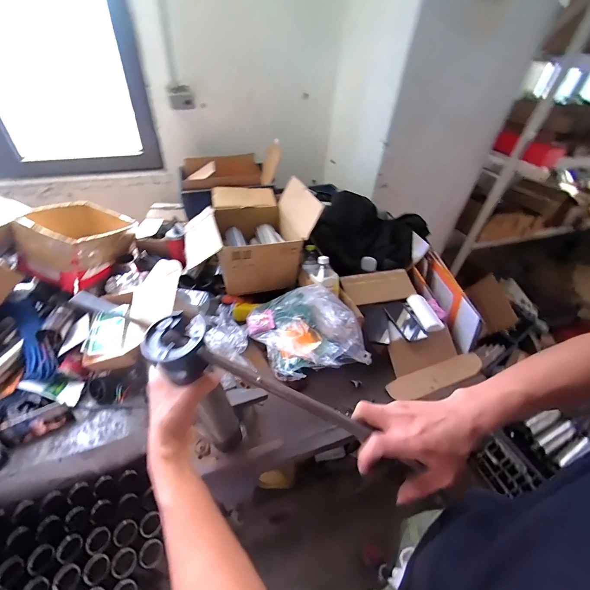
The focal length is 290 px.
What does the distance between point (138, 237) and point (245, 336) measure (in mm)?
722

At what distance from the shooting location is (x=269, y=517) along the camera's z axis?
1171 mm

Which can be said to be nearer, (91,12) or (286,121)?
(91,12)

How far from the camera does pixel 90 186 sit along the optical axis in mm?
1420

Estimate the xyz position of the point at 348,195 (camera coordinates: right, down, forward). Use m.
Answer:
(0.242, -0.445, 1.316)

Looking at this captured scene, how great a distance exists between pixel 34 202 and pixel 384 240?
5.187ft

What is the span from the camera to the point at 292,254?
1012 mm

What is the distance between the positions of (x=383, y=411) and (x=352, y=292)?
0.768 m

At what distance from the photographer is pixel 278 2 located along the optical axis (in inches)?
51.19

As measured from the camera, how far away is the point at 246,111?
73.25 inches

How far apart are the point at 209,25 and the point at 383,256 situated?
1.473 meters

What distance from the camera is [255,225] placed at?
1232 millimetres

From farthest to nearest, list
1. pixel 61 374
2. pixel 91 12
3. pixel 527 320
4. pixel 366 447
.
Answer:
pixel 527 320 → pixel 91 12 → pixel 61 374 → pixel 366 447

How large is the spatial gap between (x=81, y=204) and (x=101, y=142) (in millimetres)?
395

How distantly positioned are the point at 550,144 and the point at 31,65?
2.510 metres

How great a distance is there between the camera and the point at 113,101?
132.8cm

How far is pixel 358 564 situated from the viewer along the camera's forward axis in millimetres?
1153

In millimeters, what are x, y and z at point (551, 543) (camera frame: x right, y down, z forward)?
(223, 216, 255)

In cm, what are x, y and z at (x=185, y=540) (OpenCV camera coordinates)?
(-11.1, 25.0, 29.8)

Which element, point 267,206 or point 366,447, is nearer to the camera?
point 366,447

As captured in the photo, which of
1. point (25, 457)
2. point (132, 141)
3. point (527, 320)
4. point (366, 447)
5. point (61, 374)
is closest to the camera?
point (366, 447)

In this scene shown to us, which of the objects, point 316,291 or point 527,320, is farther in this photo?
point 527,320

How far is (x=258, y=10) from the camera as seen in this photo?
137.0cm
